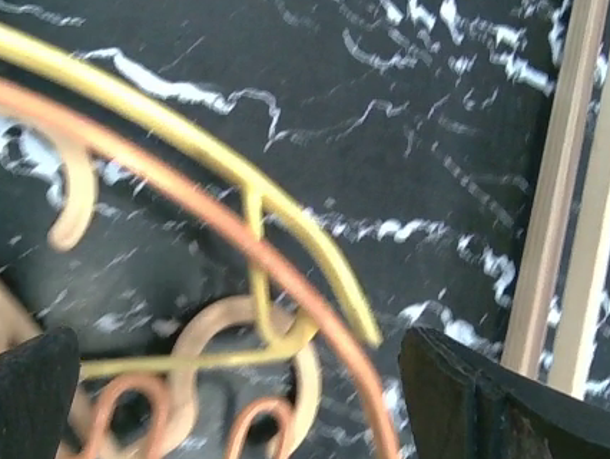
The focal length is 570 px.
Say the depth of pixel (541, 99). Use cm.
around 31.7 cm
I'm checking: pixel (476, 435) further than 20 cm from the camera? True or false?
false
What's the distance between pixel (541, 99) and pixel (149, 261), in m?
around 0.230 m
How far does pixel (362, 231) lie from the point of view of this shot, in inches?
around 10.1 in
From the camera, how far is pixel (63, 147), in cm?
around 19.5 cm
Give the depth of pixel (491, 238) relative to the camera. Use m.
around 0.292 m
